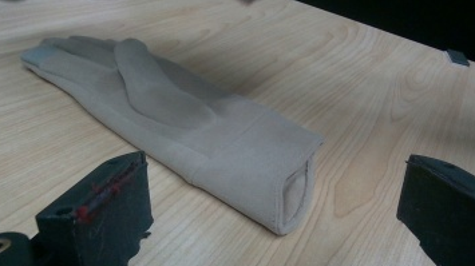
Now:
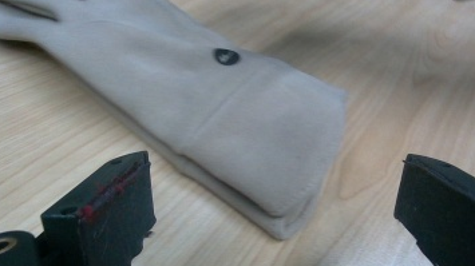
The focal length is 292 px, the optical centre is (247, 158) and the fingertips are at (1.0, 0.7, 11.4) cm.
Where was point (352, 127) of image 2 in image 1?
[342, 156]
